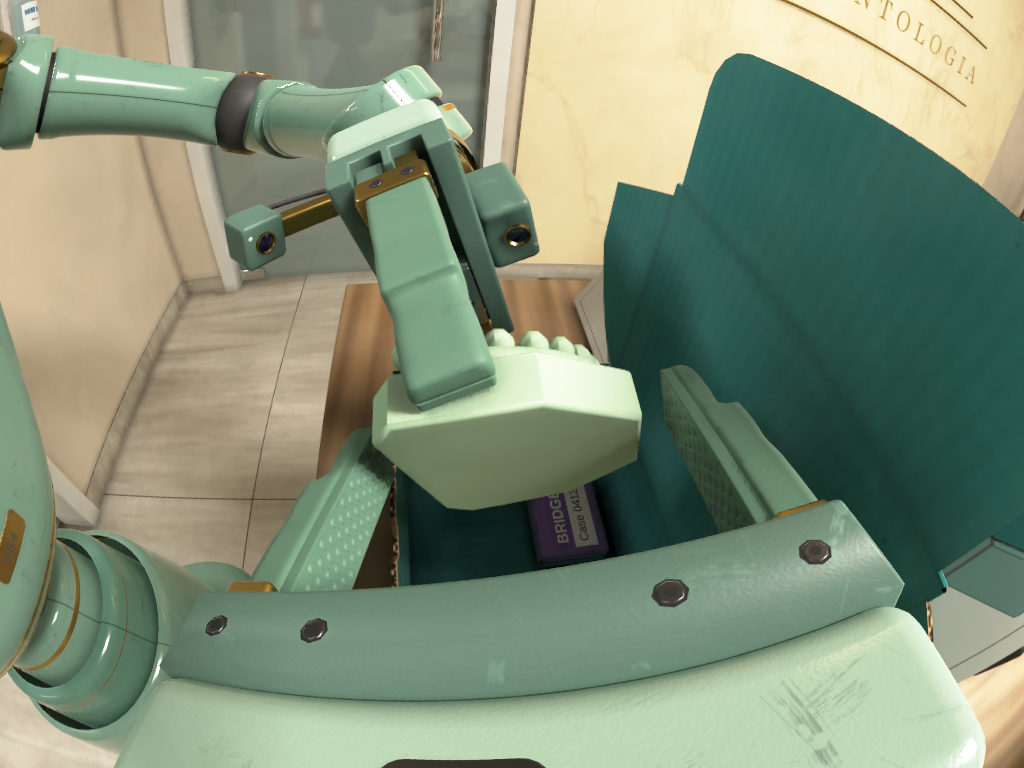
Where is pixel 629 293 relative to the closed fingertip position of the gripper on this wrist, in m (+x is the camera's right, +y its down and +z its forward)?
(0.066, -0.066, 0.116)

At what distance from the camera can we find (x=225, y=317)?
1574 mm

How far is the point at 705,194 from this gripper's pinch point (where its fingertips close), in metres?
0.125

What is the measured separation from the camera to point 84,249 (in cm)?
94.9

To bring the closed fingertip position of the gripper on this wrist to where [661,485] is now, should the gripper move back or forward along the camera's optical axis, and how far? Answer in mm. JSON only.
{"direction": "forward", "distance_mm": 84}

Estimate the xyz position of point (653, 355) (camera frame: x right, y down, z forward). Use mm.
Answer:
(74, -15, 242)

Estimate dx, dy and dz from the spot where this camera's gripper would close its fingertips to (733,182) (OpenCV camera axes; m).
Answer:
(0.083, -0.091, 0.007)

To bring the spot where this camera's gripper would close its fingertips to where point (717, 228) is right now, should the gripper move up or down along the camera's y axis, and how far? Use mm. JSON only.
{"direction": "up", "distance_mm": 77}

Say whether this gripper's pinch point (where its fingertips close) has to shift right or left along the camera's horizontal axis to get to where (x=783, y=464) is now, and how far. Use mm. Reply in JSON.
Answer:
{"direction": "right", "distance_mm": 54}

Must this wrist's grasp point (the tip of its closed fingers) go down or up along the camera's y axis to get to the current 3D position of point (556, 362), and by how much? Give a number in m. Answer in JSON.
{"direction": "up", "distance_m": 0.019}

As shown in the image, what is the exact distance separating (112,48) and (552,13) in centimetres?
139.6

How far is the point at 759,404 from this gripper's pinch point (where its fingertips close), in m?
0.087

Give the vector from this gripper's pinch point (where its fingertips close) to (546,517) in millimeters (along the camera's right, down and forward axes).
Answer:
(19, 71, 142)

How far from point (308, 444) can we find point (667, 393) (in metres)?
1.289

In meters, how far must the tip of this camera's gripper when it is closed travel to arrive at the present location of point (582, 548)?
0.162

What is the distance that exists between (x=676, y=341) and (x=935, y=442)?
0.462ft

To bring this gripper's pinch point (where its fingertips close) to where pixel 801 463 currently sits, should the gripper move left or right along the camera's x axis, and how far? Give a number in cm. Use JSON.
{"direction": "right", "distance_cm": 9.1}

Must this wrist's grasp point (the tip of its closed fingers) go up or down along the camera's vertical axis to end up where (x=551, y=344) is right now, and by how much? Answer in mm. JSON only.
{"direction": "up", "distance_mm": 25}

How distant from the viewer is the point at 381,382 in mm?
385

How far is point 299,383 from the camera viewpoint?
139.9 cm
